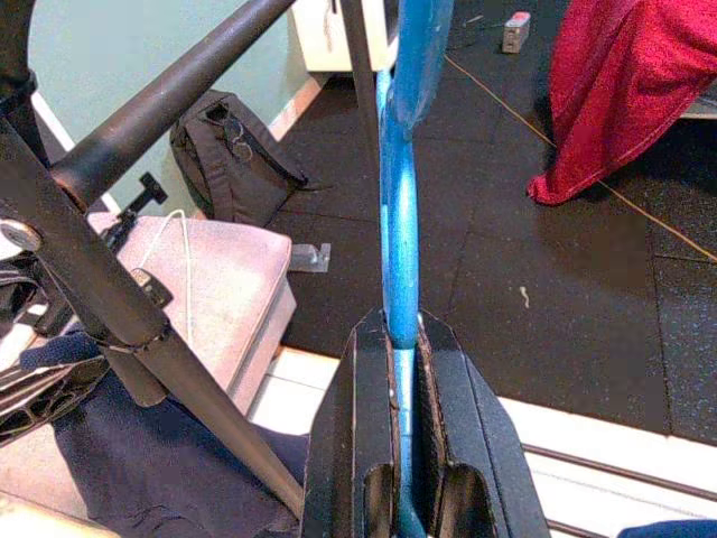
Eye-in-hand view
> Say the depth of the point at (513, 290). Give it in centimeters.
113.3 cm
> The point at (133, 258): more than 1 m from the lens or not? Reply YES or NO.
NO
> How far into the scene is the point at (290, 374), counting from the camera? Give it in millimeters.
1077 mm
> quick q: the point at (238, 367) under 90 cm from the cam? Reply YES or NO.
YES
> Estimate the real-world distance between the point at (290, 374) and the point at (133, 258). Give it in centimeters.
44.0 cm
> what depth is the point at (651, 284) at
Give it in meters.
1.084 m
